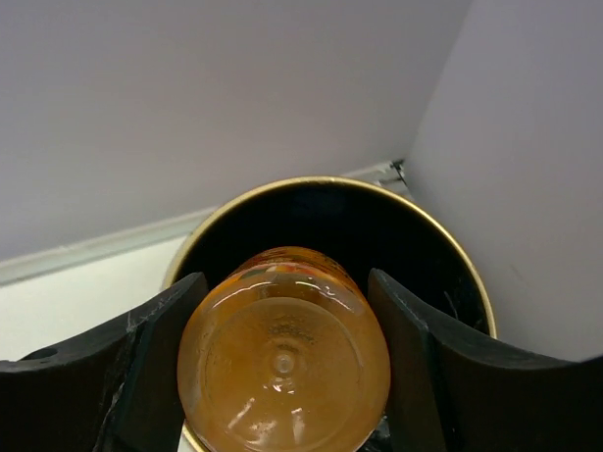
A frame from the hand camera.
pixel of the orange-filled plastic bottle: (281, 365)
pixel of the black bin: (448, 254)
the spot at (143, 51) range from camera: 36.8 cm
